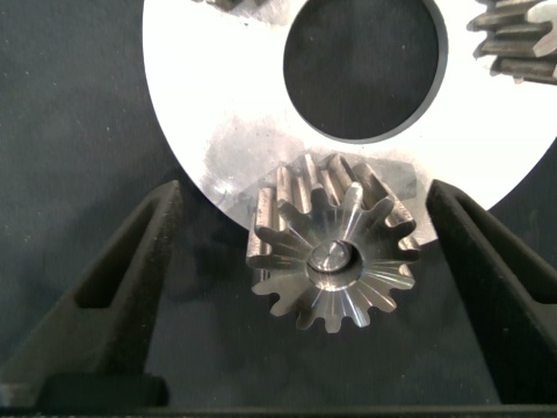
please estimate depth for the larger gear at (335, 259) Around 11 centimeters.
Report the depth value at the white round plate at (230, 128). Around 12 centimeters.
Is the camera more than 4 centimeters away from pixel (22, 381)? Yes.
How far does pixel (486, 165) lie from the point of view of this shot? Around 13 centimeters.
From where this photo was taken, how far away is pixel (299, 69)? Around 12 centimeters.
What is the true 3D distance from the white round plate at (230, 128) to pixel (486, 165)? Around 9 centimeters.
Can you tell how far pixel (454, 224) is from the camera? Around 11 centimeters.
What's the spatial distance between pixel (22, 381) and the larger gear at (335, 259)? Around 8 centimeters.
